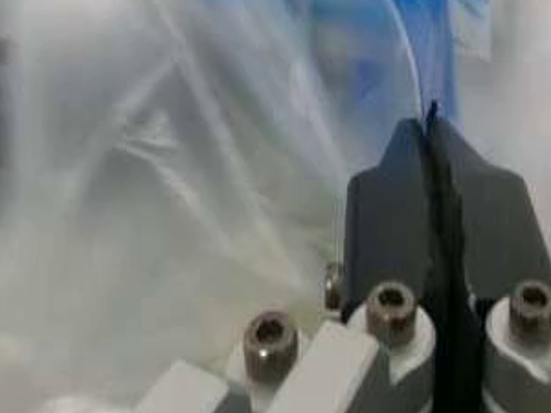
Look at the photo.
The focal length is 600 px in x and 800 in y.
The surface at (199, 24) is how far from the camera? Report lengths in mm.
About 217 mm.
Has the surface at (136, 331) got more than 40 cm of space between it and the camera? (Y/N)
N.
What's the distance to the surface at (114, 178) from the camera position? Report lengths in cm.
About 22.3 cm.
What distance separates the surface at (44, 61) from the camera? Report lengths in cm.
About 20.4 cm.
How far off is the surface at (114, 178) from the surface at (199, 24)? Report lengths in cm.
About 5.1 cm.
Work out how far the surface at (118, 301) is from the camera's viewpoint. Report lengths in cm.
About 23.3 cm.
